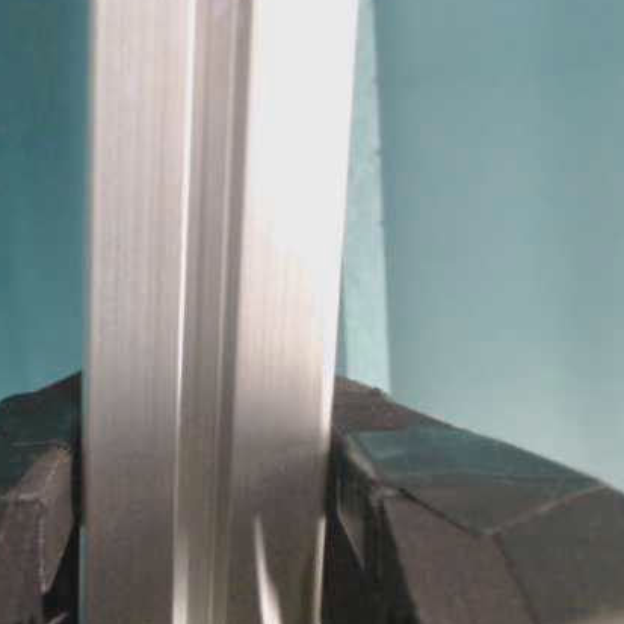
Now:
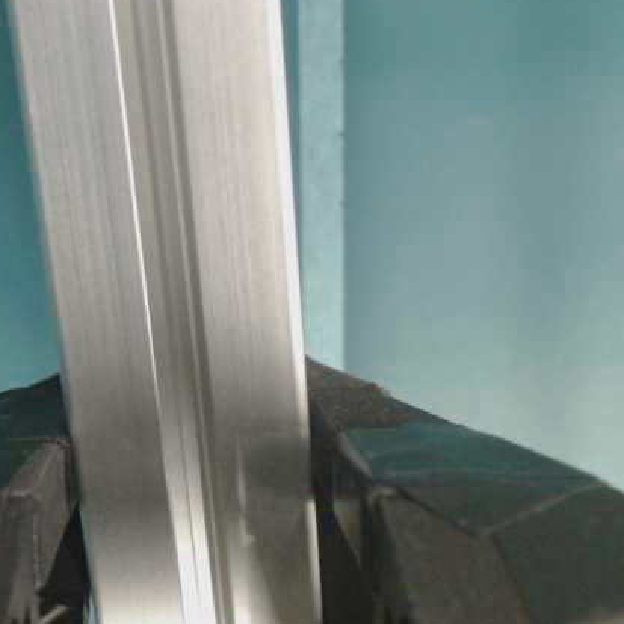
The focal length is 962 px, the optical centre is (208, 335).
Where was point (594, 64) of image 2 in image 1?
out of view
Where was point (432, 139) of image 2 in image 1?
[469, 156]
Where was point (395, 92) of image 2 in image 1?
[430, 111]
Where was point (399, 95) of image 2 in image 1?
[434, 114]
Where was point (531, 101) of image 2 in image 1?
[564, 117]
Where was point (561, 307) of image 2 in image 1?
[607, 323]
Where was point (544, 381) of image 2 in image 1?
[595, 401]
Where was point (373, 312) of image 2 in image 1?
[416, 331]
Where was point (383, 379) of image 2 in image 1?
[428, 402]
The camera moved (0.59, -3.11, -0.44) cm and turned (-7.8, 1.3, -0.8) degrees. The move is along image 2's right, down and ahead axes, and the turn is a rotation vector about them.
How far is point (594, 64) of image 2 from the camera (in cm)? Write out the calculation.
Same point in image 1: out of view, so can't triangulate
Depth by eye: about 25.9 cm
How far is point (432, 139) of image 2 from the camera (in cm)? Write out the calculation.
Same point in image 1: (469, 156)
Lens distortion: small
Without the rotation = (469, 156) rotated by (7.8, -1.3, 0.8) degrees = (458, 21)
Shift in y = 21 - 139 = -118 px
Pixels from centre = 21 - 335 = -314 px
Depth = (focal length * move down - pixels from centre * move ahead) / shift = (962 * (-3.11) - (-314) * (-0.44)) / (-118) = (-2991.82 - 138.16) / (-118) = -3129.98 / (-118) = 26.5 cm
